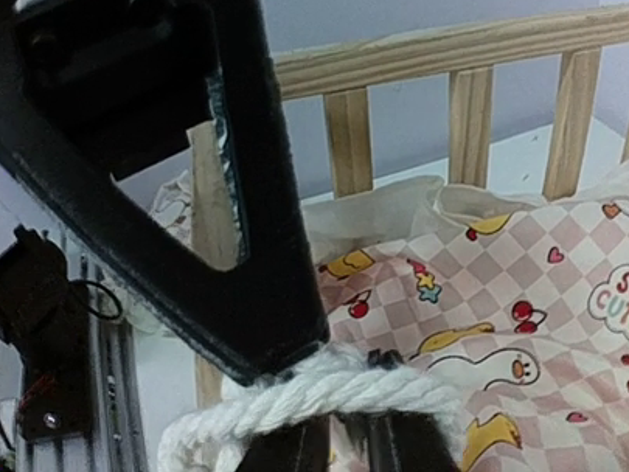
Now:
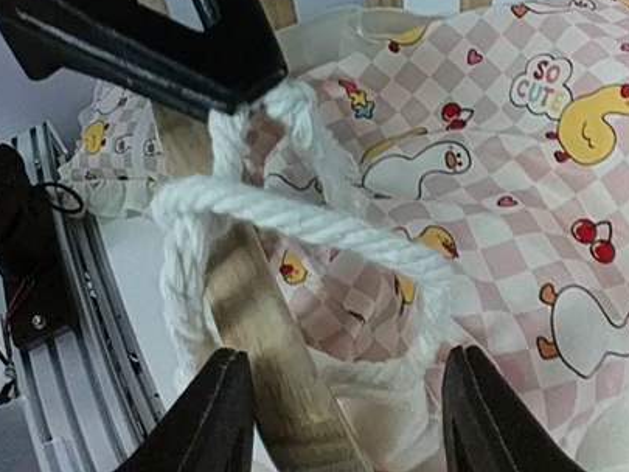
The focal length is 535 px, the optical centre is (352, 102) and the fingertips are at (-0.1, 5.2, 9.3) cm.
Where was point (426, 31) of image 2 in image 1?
[508, 222]
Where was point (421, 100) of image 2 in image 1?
[492, 292]
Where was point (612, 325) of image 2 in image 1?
out of view
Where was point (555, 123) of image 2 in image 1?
out of view
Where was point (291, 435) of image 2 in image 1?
out of view
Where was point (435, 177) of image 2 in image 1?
[500, 386]
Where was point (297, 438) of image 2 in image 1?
out of view
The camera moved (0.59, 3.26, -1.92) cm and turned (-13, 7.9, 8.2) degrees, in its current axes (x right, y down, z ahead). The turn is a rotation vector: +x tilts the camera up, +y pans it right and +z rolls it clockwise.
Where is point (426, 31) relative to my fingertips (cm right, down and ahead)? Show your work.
In image 1: (508, 222)
Lens distortion: too large to triangulate
Depth ≈ 32.2 cm
Right of the camera = (x - centre x) · depth / focal length = (426 - 352) · 32.2 / 535 = 4.5 cm
Down from the camera = (y - centre y) · depth / focal length = (31 - 102) · 32.2 / 535 = -4.3 cm
Offset = (right, down, depth) - fingertips = (4.5, -4.3, 32.2) - (-0.1, 5.2, 9.3) = (4.6, -9.5, 22.9) cm
Is that point where the fingertips would close? no
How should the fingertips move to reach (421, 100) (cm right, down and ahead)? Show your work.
In image 1: (492, 292)
Lens distortion: too large to triangulate
Depth ≈ 32.7 cm
Right of the camera = (x - centre x) · depth / focal length = (421 - 352) · 32.7 / 535 = 4.2 cm
Down from the camera = (y - centre y) · depth / focal length = (100 - 102) · 32.7 / 535 = -0.1 cm
Offset = (right, down, depth) - fingertips = (4.2, -0.1, 32.7) - (-0.1, 5.2, 9.3) = (4.3, -5.3, 23.4) cm
Is that point where the fingertips would close? no
